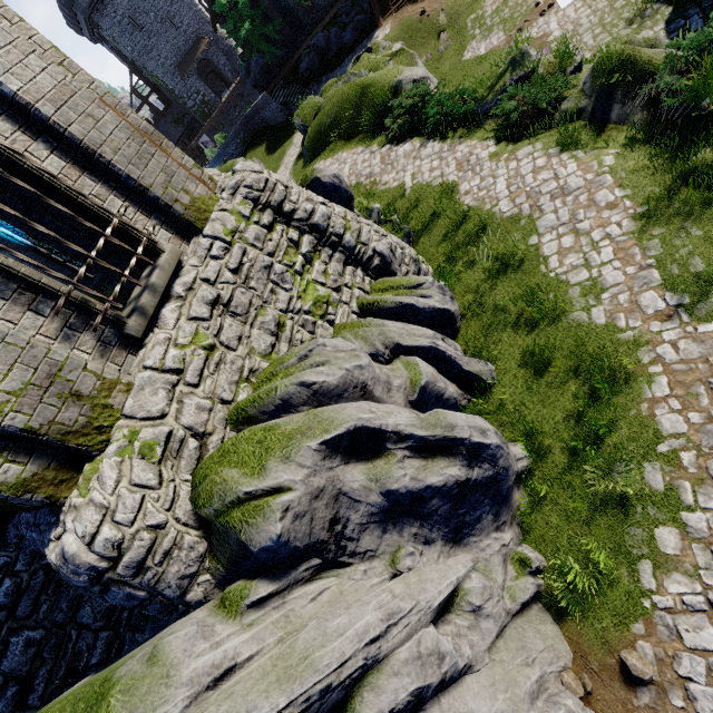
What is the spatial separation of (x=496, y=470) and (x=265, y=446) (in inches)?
121

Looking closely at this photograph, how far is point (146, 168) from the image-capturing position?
5.64 m

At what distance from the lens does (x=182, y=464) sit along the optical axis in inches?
172

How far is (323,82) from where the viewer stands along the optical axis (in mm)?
28594

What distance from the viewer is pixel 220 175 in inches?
408

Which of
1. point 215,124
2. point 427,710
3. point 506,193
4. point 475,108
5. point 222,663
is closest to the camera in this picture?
point 222,663

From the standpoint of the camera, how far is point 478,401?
22.2ft

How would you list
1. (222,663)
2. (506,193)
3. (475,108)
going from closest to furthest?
(222,663)
(506,193)
(475,108)

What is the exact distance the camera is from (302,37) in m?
33.1

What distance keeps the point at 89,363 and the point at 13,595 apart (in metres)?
3.85

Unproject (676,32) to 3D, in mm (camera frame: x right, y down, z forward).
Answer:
(9616, -9716, 10703)

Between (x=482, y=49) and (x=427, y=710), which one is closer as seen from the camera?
(x=427, y=710)

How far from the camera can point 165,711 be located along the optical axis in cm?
288

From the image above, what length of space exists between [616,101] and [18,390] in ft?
41.1

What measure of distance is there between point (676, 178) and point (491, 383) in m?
5.04

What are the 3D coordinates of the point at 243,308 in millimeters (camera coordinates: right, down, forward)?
(-1875, -803, 5910)

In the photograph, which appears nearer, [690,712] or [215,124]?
[690,712]

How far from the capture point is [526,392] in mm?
6527

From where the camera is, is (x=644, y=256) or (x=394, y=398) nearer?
(x=394, y=398)

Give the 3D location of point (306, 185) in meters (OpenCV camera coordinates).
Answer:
(-1.21, -4.17, 8.70)

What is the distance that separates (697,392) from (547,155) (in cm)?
665

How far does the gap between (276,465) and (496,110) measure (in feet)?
38.5

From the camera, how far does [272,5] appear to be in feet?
104
